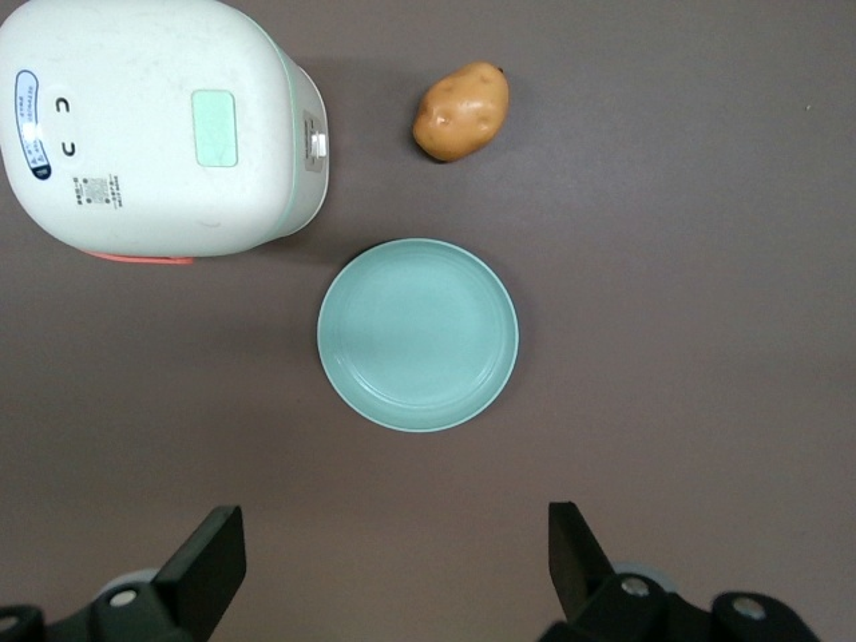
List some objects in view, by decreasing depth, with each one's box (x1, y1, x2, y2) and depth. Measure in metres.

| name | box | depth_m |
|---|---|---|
| turquoise plate | [317, 238, 519, 432] | 0.522 |
| brown potato | [412, 62, 510, 162] | 0.428 |
| white rice cooker | [0, 0, 329, 262] | 0.313 |

